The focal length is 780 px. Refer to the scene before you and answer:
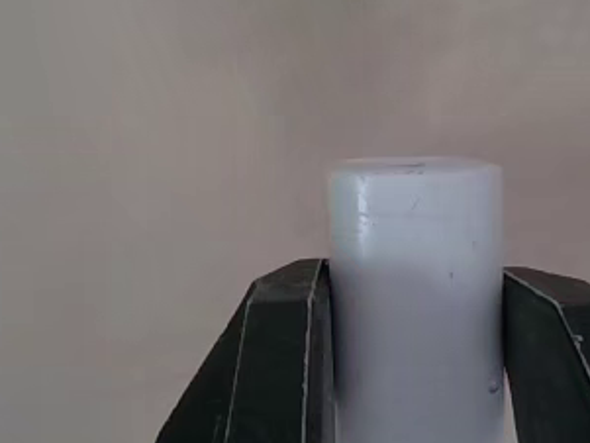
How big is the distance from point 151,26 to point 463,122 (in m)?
0.066

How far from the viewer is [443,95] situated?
0.152 m

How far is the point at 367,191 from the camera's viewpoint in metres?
0.090

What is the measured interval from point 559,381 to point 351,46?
3.77 inches

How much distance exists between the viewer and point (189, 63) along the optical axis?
6.25 inches

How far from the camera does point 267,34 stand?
15.6 centimetres

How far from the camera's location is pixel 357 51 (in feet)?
0.505

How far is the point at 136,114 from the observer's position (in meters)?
0.163

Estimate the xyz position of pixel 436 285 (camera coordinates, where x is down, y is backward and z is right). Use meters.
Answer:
(0.007, -0.090, 0.017)

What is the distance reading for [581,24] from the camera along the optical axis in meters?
0.147

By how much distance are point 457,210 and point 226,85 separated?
0.266 ft

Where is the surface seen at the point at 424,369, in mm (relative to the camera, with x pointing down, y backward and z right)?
(18, -91, 15)

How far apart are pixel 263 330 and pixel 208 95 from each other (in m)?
0.092

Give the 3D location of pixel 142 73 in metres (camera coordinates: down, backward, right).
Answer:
(-0.030, -0.161, -0.031)

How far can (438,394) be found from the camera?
0.301 ft

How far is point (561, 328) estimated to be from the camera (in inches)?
2.95
